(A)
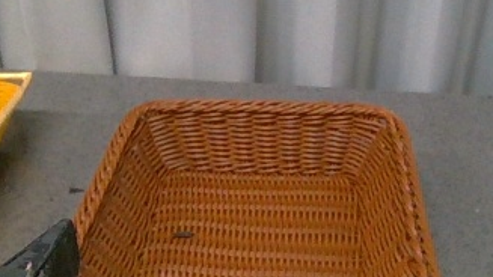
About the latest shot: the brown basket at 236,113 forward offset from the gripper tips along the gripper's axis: 37.7 centimeters
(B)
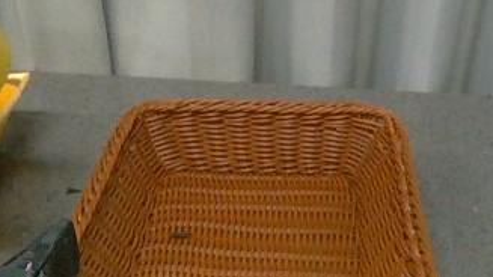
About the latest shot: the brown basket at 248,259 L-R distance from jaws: left: 2.1 centimeters
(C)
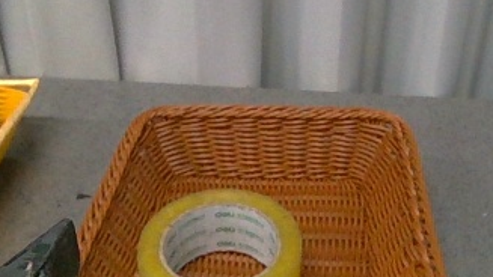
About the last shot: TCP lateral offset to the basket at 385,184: right: 8.9 centimeters
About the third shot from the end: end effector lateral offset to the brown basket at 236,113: left: 3.5 centimeters
